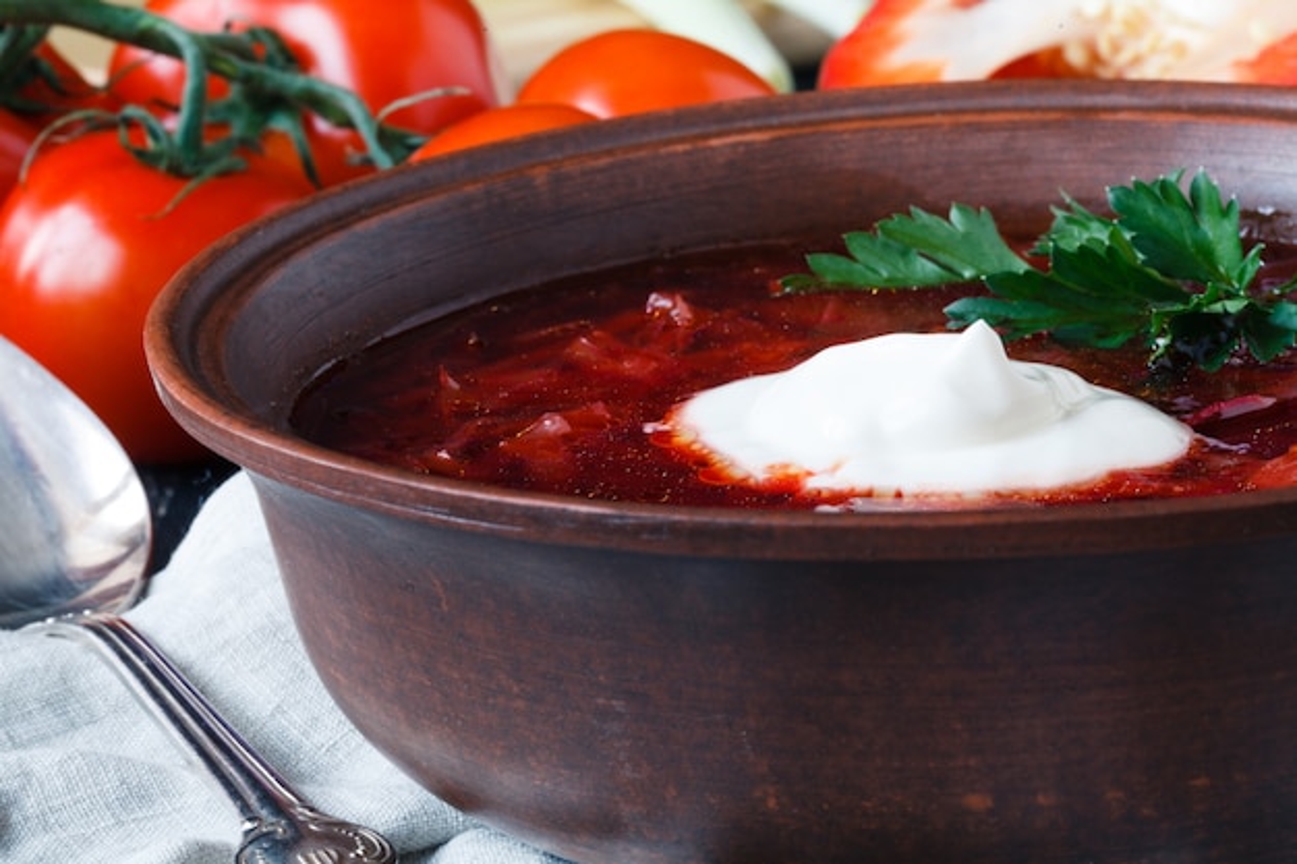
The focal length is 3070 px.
[INFO] pixel [896, 181] depth beyond the sour cream dollop at [925, 421]: 12.1 cm.
[INFO] the tomato at [639, 75] depth (from camera): 68.8 cm.
[INFO] sensor-to-pixel [1090, 141] distance: 55.8 cm.
